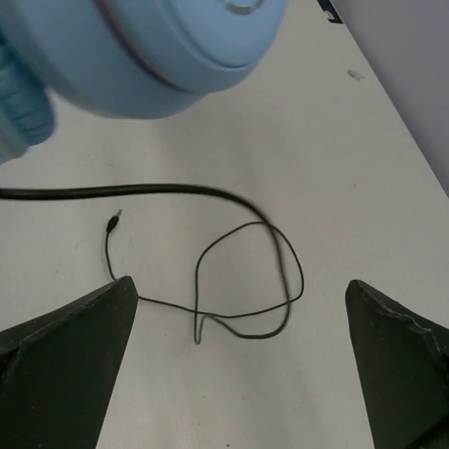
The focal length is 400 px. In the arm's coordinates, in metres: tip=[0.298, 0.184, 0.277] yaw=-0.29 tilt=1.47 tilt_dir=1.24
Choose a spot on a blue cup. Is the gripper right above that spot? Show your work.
Blue cup: pixel (125, 47)
Going straight down, the gripper lands at: (155, 409)
Gap right in the image ≈ -0.050 m
Gap up in the image ≈ 0.017 m
Image right, in the arm's axes = (cos(yaw), sin(yaw)) = (cos(-0.29), sin(-0.29)) = (0.958, -0.286)
Image up, in the arm's axes = (-sin(yaw), cos(yaw)) = (0.286, 0.958)
Move = gap right × image right + gap up × image up = -0.050 × (0.958, -0.286) + 0.017 × (0.286, 0.958) = (-0.043, 0.031) m
New position = tip + move = (0.298, 0.184) + (-0.043, 0.031) = (0.255, 0.215) m
Length of the move = √((-0.043)² + 0.031²) = 0.053 m
Lined up (within 0.02 m)? 0.053 ≥ 0.02, so no
